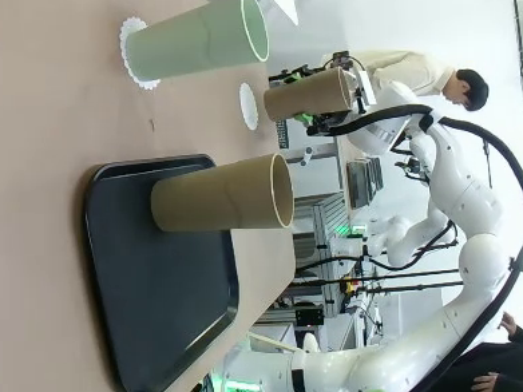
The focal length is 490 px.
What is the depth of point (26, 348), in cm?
37.4
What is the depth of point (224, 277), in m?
0.763
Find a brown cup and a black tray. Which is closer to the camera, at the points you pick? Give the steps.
Brown cup: at (245, 194), depth ≈ 51.9 cm
Black tray: at (165, 286), depth ≈ 59.4 cm
Depths: 51.9 < 59.4
Answer: brown cup
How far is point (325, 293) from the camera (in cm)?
261.7
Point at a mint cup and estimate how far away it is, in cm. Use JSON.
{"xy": [221, 34], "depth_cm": 50.0}
